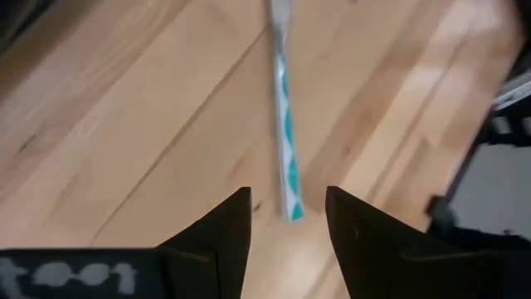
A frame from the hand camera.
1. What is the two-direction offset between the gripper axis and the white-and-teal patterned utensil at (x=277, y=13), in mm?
4 mm to the left, then 82 mm up
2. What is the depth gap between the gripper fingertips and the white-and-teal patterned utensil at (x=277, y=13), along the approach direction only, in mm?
110 mm
